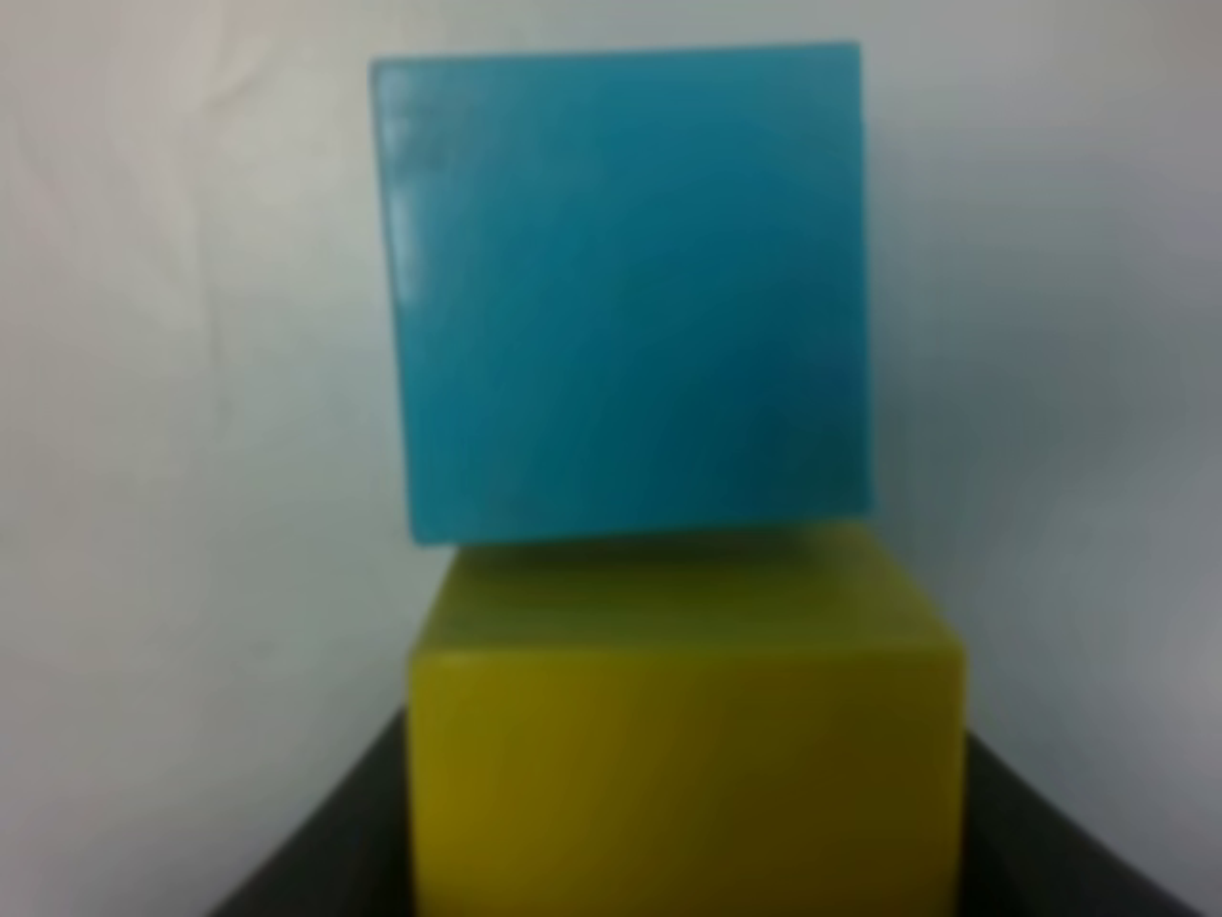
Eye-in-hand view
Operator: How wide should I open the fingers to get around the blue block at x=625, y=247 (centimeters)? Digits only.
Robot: 3.8
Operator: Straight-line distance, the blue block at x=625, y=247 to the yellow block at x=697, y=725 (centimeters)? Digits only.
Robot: 3.8
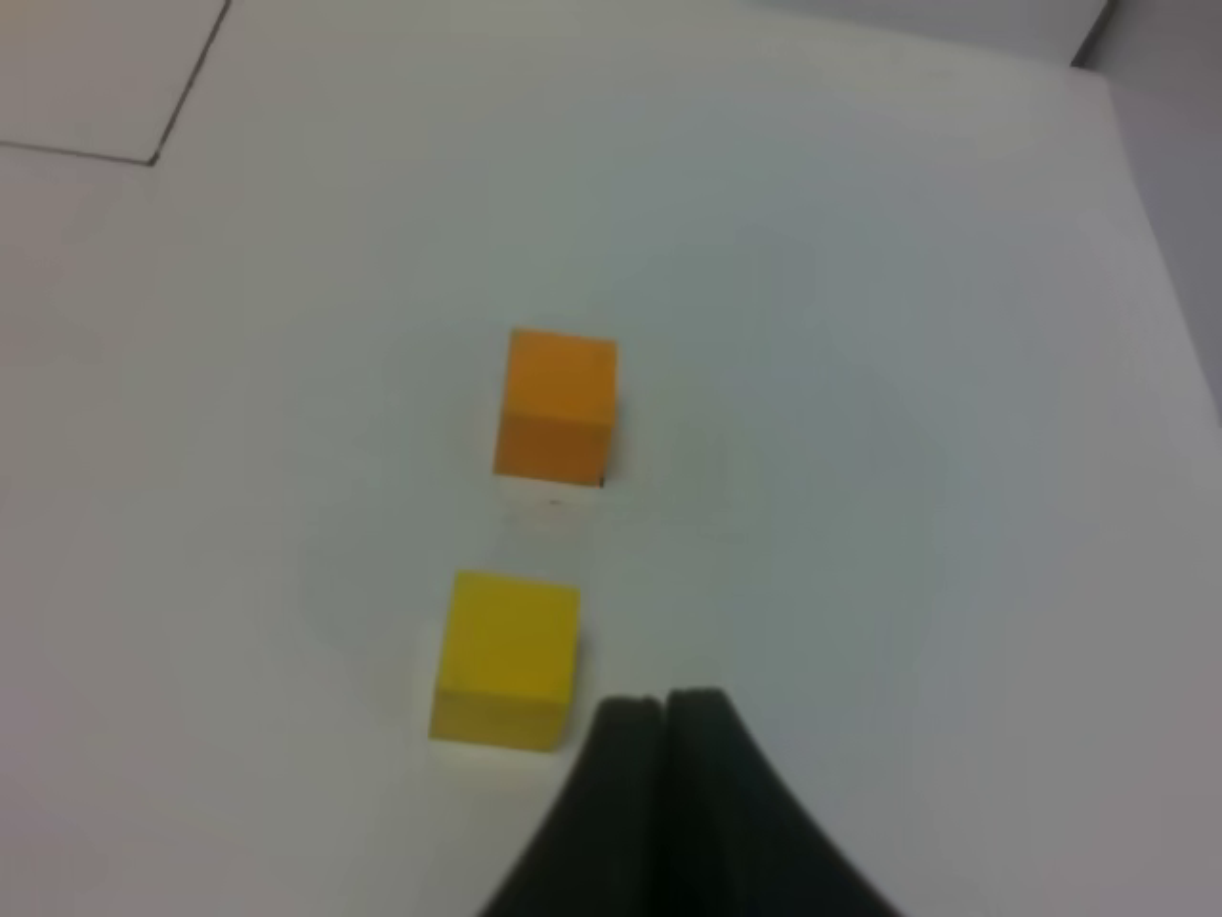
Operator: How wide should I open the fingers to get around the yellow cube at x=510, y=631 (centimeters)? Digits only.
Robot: 4.1
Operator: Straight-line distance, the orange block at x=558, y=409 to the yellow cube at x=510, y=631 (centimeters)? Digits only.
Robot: 9.0
